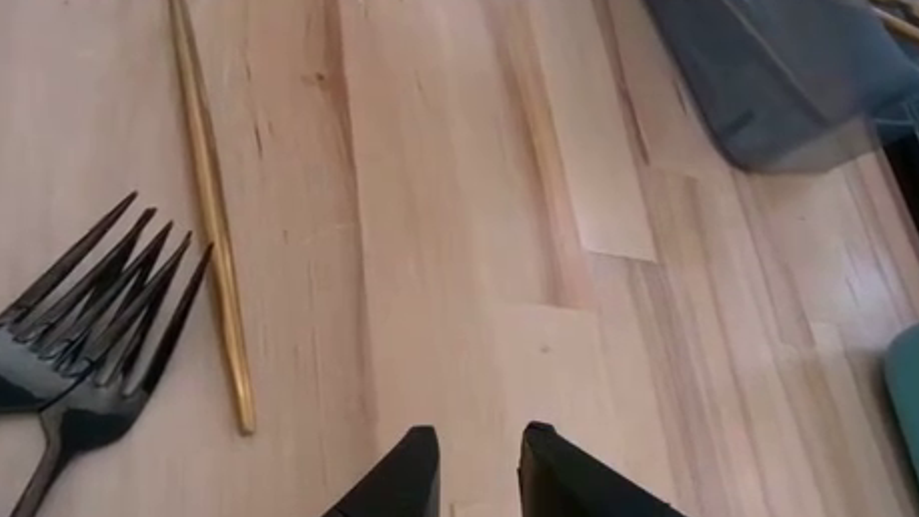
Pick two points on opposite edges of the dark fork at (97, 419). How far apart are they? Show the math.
Real size ~ 1.5 cm
Endpoints: (66, 395), (122, 438)
Size in the image = sqrt((122 - 66)**2 + (438 - 395)**2) = 71 px
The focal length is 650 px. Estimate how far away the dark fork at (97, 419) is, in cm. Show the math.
Depth = focal length * real size / size in the image = 650 * 1.5 / 71 = 13.7 cm
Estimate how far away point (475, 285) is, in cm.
21.7
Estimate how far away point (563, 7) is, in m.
0.303
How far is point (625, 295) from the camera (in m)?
0.251
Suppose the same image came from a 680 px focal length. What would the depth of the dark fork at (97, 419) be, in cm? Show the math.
Depth = focal length * real size / size in the image = 680 * 1.5 / 71 = 14.4 cm
